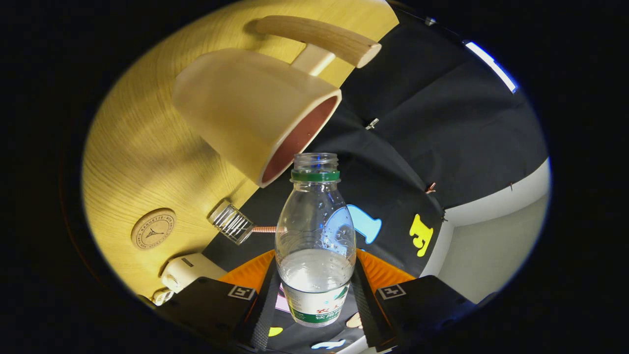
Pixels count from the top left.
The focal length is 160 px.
Between the point at x=367, y=225 and the point at x=214, y=268, the object deeper in the scene is the point at x=367, y=225.
The distance between the lens and the point at x=411, y=249 is 858 mm.
As the crow flies, the point at x=252, y=271 to the point at x=411, y=249 is 1102 mm.
In this image, the point at x=195, y=156 is behind the point at x=252, y=271 by roughly 70 mm.
The direct distance between the point at x=317, y=219 and the point at x=443, y=204 works out to 1552 mm.
Of the point at x=317, y=219 and the point at x=443, y=204, the more remote from the camera is the point at x=443, y=204.
